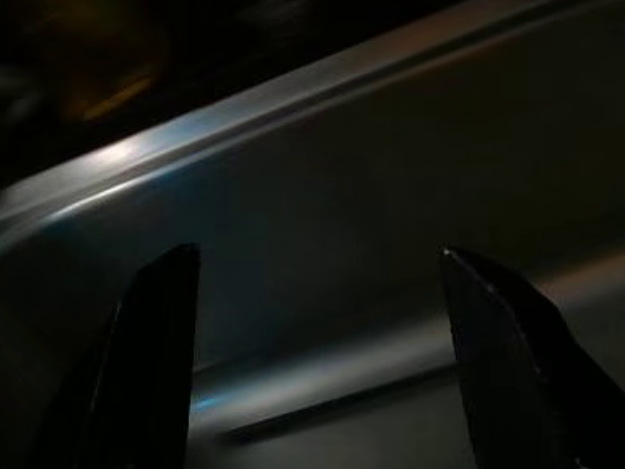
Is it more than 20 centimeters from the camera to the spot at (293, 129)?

Yes

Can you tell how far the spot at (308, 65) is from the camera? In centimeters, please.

Approximately 34.8 centimeters

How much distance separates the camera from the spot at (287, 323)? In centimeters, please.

Approximately 42.8 centimeters

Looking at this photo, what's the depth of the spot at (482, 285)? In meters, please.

Approximately 0.097 meters

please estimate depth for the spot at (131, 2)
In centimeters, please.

Approximately 37.8 centimeters

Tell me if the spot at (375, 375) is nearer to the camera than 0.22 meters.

No

